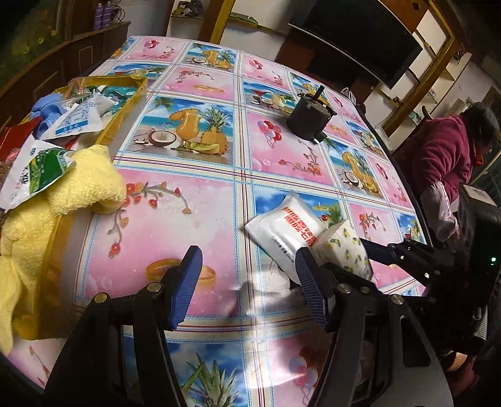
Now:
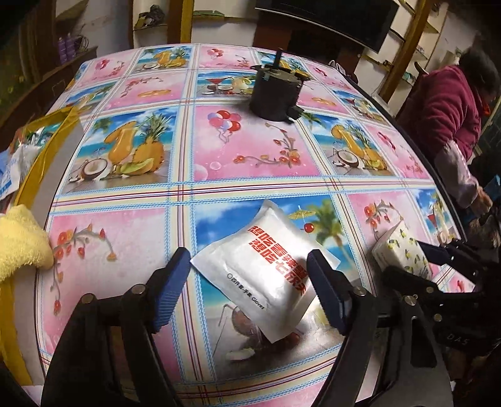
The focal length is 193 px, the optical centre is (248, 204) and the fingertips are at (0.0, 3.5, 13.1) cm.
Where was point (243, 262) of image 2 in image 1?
[281, 229]
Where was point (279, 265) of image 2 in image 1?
[302, 233]
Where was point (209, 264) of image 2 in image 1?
[260, 228]
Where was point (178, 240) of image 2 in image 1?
[243, 207]
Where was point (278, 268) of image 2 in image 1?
[302, 235]
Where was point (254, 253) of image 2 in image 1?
[288, 224]
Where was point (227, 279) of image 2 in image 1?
[271, 239]
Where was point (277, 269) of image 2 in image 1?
[302, 236]
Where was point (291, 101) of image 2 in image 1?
[320, 128]
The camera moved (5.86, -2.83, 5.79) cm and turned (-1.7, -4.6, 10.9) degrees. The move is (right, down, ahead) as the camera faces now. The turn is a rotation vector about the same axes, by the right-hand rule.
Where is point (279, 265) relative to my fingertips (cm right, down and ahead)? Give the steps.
Same point in image 1: (302, 233)
Lens distortion: small
With the camera's turn undone = (302, 233) rotated by (1.7, 4.6, -10.9) degrees = (323, 215)
Shift in y = 215 − 265 = -50 px
Pixels from centre = 215 − 204 = 11 px
Depth = (focal length × move down − pixels from centre × move ahead) ÷ shift = (193 × (-2.83) − 11 × 5.79) ÷ (-50) = (-546.19 − 63.69) ÷ (-50) = -609.88 ÷ (-50) = 12.2 cm
Right of the camera = (x − centre x) × depth ÷ focal length = (279 − 248) × 12.2 ÷ 193 = 2.0 cm
Down from the camera = (y − centre y) × depth ÷ focal length = (265 − 204) × 12.2 ÷ 193 = 3.9 cm
From the fingertips = (right, down, depth) − fingertips = (2.0, 3.9, 12.2) − (0.0, 3.5, 13.1) = (2.0, 0.4, -0.9) cm
Between the fingers? maybe
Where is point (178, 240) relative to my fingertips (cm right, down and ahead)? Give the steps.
Same point in image 1: (243, 207)
Lens distortion: small
With the camera's turn undone = (243, 207) rotated by (1.7, 4.6, -10.9) degrees = (259, 201)
Shift in x = 259 − 178 = 81 px
Pixels from centre = 259 − 248 = 11 px
Depth = (focal length × move right − pixels from centre × move ahead) ÷ shift = (193 × 5.86 − 11 × 5.79) ÷ 81 = (1130.98 − 63.69) ÷ 81 = 1067.29 ÷ 81 = 13.2 cm
Right of the camera ≈ -5.1 cm
Down from the camera ≈ 2.6 cm
From the fingertips = (right, down, depth) − fingertips = (-5.1, 2.6, 13.2) − (0.0, 3.5, 13.1) = (-5.1, -0.9, 0.1) cm
Between the fingers? no
